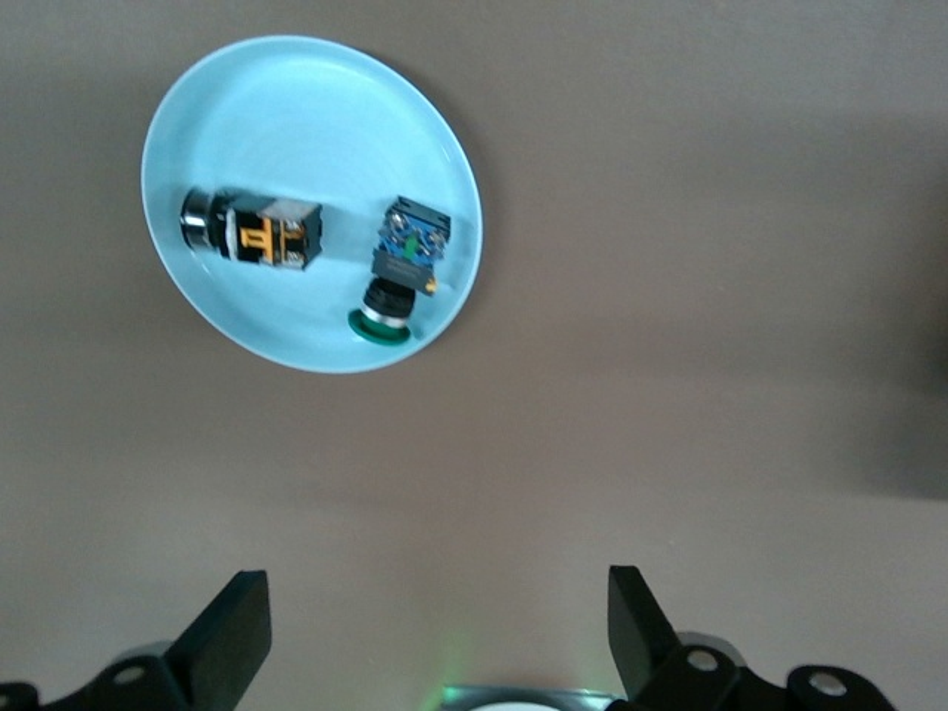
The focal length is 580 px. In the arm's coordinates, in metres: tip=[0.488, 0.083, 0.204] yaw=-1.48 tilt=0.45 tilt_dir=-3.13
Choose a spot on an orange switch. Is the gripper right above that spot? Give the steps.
Orange switch: at (256, 234)
Spot straight below the gripper: (474, 284)
Error right in the picture ≈ -0.111 m
Error up in the picture ≈ 0.044 m
Picture right, in the arm's axes = (cos(yaw), sin(yaw)) = (cos(-1.48), sin(-1.48)) = (0.091, -0.996)
Picture up, in the arm's axes = (-sin(yaw), cos(yaw)) = (0.996, 0.091)
Move = error right * picture right + error up * picture up = -0.111 * (0.091, -0.996) + 0.044 * (0.996, 0.091) = (0.034, 0.115) m
Target = tip + move = (0.488, 0.083) + (0.034, 0.115) = (0.522, 0.198) m
Length of the move = sqrt(0.034^2 + 0.115^2) = 0.120 m
Lined up (within 0.02 m)? 0.120 >= 0.02, so no
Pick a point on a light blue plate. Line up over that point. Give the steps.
Light blue plate: at (296, 134)
Spot straight below the gripper: (474, 284)
Error right in the picture ≈ -0.093 m
Error up in the picture ≈ 0.089 m
Picture right, in the arm's axes = (cos(yaw), sin(yaw)) = (cos(-1.48), sin(-1.48)) = (0.091, -0.996)
Picture up, in the arm's axes = (-sin(yaw), cos(yaw)) = (0.996, 0.091)
Move = error right * picture right + error up * picture up = -0.093 * (0.091, -0.996) + 0.089 * (0.996, 0.091) = (0.080, 0.101) m
Target = tip + move = (0.488, 0.083) + (0.080, 0.101) = (0.568, 0.184) m
Length of the move = sqrt(0.080^2 + 0.101^2) = 0.129 m
Lined up before moving (within 0.02 m)? 0.129 >= 0.02, so no
